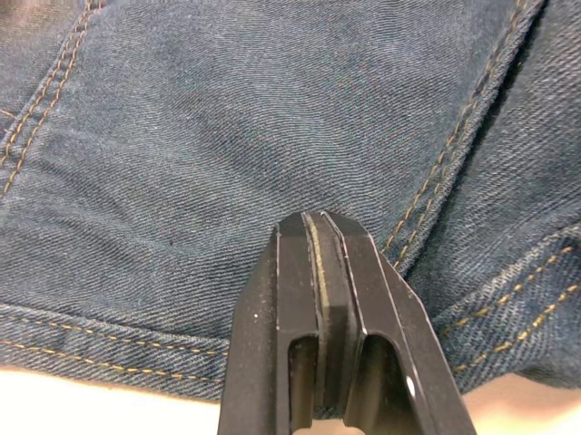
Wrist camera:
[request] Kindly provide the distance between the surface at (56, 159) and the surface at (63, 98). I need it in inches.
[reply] 1.0 in.
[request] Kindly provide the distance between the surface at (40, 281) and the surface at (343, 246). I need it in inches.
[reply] 3.2 in.
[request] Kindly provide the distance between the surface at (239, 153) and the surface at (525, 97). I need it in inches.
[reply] 2.8 in.
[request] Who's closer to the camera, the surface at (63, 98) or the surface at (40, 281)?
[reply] The surface at (40, 281).
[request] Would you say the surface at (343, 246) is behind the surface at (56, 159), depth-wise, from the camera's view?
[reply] Nope.
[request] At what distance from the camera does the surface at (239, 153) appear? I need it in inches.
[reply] 4.1 in.
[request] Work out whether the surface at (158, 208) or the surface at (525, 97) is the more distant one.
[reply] The surface at (158, 208).
